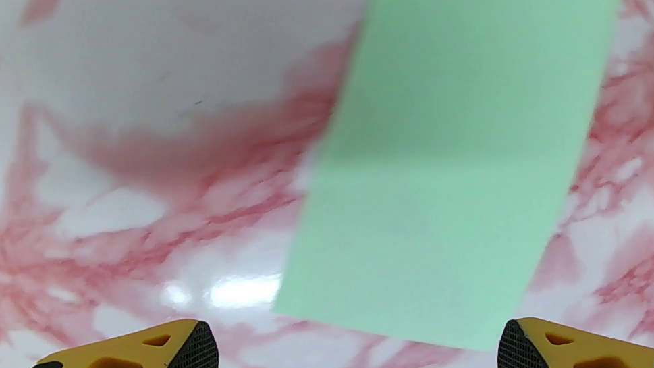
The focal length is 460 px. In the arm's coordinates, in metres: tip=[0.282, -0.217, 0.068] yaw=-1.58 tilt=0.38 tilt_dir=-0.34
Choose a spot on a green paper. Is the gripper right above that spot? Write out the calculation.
Green paper: pixel (455, 140)
Going straight down, the gripper lands at: (304, 230)
Offset right in the picture ~ 0.055 m
Offset up in the picture ~ 0.031 m
Picture right, in the arm's axes = (cos(yaw), sin(yaw)) = (cos(-1.58), sin(-1.58)) = (-0.009, -1.000)
Picture up, in the arm's axes = (-sin(yaw), cos(yaw)) = (1.000, -0.009)
Move = offset right * picture right + offset up * picture up = 0.055 * (-0.009, -1.000) + 0.031 * (1.000, -0.009) = (0.031, -0.055) m
New position = tip + move = (0.282, -0.217) + (0.031, -0.055) = (0.313, -0.272) m
Distance to move = sqrt(0.031**2 + (-0.055)**2) = 0.063 m
Lined up (within 0.02 m)? 0.063 >= 0.02, so no
